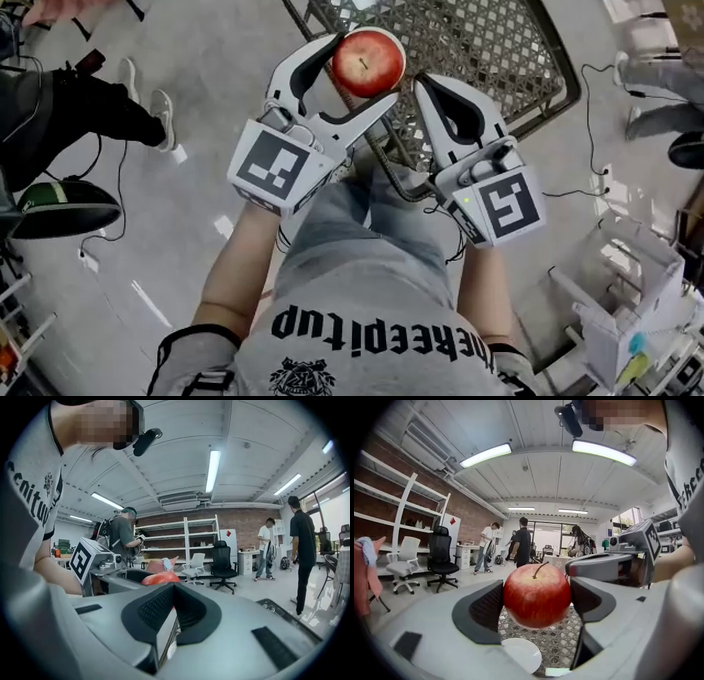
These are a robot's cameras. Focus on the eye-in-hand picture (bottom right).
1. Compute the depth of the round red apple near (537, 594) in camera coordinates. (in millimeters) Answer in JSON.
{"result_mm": 78}
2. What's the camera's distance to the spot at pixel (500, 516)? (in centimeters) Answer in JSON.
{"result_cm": 425.0}
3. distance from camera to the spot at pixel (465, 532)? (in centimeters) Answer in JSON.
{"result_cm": 260.7}
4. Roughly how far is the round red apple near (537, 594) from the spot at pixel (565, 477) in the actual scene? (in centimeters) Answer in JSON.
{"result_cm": 236.8}
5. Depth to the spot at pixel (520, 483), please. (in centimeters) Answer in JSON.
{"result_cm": 218.2}
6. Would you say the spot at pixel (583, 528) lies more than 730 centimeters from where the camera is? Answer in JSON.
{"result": false}
